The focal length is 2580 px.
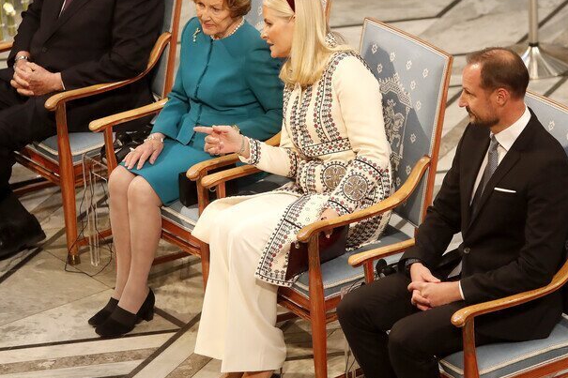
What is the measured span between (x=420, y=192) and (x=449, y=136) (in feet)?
10.5

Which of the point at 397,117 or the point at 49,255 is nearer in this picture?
the point at 397,117

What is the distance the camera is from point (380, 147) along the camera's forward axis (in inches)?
316

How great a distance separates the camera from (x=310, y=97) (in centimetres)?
822

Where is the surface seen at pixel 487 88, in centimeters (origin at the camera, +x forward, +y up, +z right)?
(698, 27, 55)

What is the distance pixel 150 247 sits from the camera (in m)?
8.92

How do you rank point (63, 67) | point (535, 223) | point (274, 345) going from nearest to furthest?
point (535, 223)
point (274, 345)
point (63, 67)

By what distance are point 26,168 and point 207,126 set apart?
2424 mm

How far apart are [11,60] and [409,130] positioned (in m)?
2.70

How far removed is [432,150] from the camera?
26.3 ft

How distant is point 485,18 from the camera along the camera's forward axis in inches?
532

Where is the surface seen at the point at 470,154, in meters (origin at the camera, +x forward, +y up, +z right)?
(7.34, 0.10, 0.53)

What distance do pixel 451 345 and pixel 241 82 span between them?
2.32 m

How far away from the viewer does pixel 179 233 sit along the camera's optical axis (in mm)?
8952

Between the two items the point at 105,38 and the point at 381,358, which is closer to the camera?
the point at 381,358

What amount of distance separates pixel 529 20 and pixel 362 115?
460 cm

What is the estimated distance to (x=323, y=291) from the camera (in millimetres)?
7871

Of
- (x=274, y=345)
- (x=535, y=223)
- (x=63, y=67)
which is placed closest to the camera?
(x=535, y=223)

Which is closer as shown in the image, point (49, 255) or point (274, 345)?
point (274, 345)

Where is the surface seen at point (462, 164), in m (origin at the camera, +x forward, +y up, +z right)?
(7.39, 0.07, 0.51)

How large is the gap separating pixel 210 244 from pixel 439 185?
273cm

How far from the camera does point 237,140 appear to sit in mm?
8547

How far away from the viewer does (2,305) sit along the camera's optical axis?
31.3 ft
